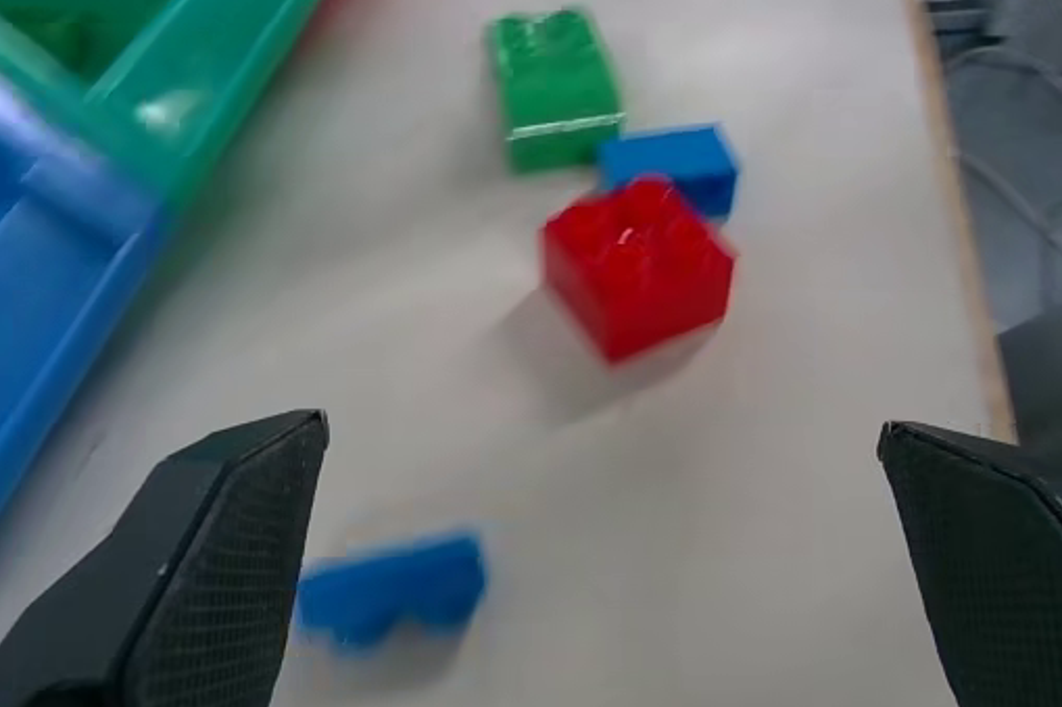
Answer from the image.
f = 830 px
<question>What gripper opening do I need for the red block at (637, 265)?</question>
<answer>4 centimetres.</answer>
